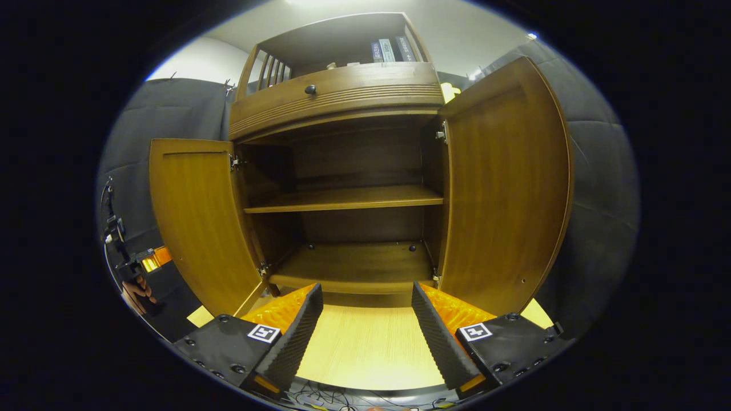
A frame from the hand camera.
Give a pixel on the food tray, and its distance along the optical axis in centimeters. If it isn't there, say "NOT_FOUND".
NOT_FOUND

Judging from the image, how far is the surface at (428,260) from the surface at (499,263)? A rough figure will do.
44 cm

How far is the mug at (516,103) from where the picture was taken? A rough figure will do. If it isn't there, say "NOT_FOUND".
NOT_FOUND

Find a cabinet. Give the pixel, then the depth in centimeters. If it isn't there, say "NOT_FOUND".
(342,97), 32 cm

